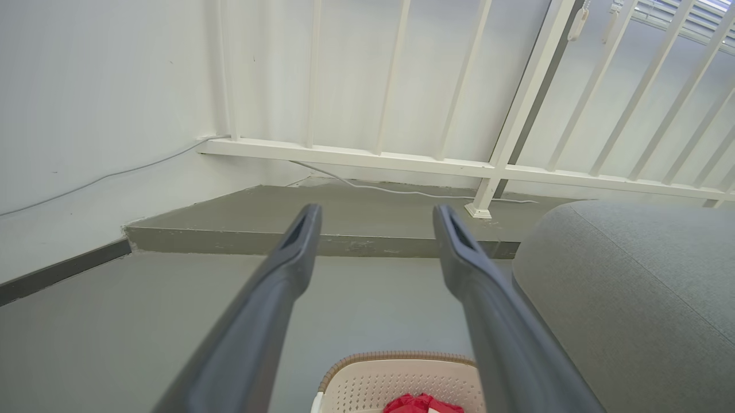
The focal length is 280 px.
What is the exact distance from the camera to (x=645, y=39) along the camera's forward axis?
31.10 inches

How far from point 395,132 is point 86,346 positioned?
969mm

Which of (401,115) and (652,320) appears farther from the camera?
(401,115)

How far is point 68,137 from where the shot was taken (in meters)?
0.490

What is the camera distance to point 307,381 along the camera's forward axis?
500 millimetres

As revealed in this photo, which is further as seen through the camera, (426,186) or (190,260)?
(426,186)

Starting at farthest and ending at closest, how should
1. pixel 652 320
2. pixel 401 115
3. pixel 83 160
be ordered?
pixel 401 115 > pixel 83 160 > pixel 652 320

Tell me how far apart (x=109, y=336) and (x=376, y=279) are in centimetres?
56.3

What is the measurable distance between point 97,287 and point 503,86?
1293 millimetres

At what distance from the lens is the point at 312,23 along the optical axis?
62.2 centimetres

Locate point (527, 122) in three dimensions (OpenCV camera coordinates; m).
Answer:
(0.586, -0.274, 1.004)

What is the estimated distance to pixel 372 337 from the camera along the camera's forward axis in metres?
0.592

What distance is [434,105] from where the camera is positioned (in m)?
0.994

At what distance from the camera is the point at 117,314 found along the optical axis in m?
0.541

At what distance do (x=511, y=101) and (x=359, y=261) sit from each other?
0.813 meters

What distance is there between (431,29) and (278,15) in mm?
457

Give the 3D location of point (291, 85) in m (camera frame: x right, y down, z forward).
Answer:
(-0.225, -0.340, 0.846)

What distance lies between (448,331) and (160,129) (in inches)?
31.15

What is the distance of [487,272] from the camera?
75 millimetres

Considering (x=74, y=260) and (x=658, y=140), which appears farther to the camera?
(x=658, y=140)

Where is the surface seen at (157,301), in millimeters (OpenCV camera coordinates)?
(-446, 222, 581)

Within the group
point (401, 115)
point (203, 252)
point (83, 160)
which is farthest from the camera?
point (401, 115)

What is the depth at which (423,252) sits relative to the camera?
821mm
